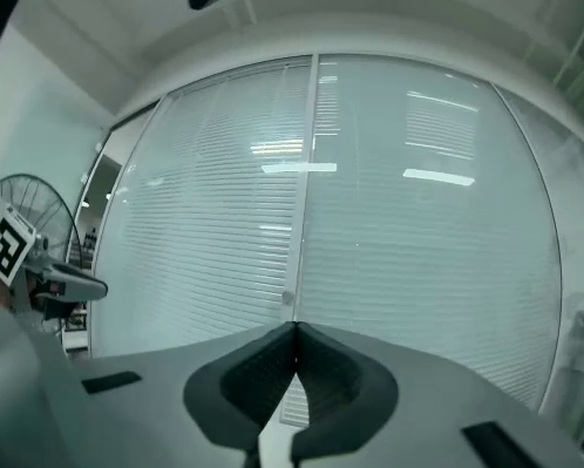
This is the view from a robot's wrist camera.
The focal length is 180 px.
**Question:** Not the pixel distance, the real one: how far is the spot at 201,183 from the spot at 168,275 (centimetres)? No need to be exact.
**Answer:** Roughly 36 centimetres

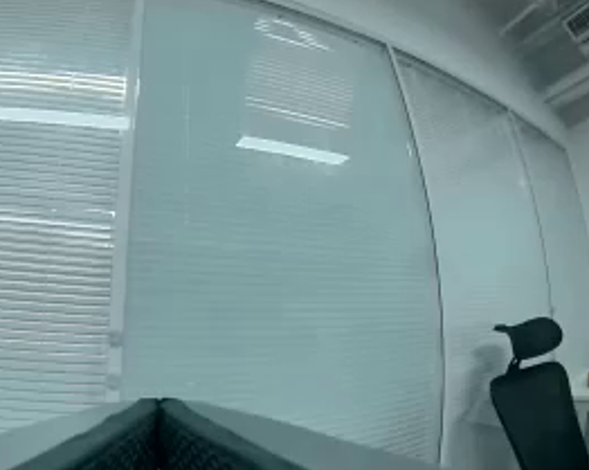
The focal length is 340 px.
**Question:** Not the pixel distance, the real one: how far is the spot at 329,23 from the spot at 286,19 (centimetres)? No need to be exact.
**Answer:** Roughly 20 centimetres

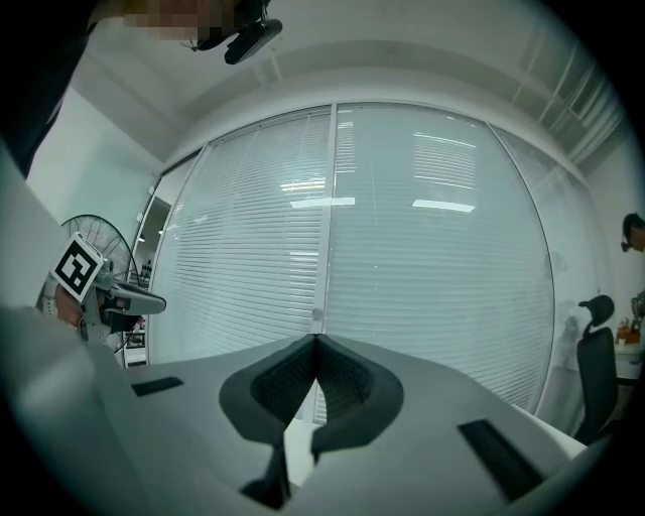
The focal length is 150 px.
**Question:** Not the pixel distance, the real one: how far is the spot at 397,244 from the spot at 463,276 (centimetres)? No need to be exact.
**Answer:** Roughly 24 centimetres

